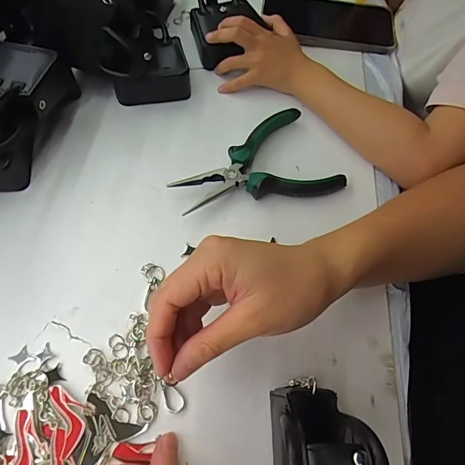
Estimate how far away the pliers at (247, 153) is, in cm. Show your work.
Edge pixels: (175, 187), (295, 108)
Physical size across the view ~ 13.4 cm
Size in the image = sqrt((295 - 175)**2 + (187 - 108)**2) = 144 px
Focal length ~ 370 px
Depth = focal length * physical size / size in the image = 370 * 13.4 / 144 = 34.4 cm
